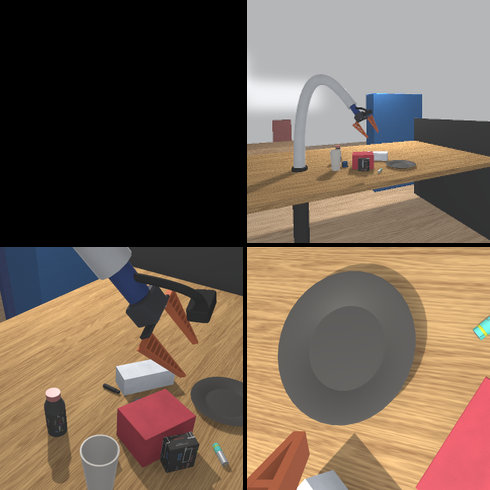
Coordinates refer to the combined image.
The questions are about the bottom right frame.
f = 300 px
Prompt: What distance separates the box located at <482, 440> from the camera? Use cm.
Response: Roughly 21.2 cm.

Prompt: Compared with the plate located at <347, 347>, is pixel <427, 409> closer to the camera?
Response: Yes

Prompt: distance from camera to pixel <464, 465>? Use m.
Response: I'd estimate 0.216 m.

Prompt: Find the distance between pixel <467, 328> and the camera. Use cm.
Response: Approximately 31.0 cm.

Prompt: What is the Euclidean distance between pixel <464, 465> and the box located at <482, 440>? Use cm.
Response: Straight line: 2.3 cm.

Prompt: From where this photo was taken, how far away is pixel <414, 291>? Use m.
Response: I'd estimate 0.343 m.

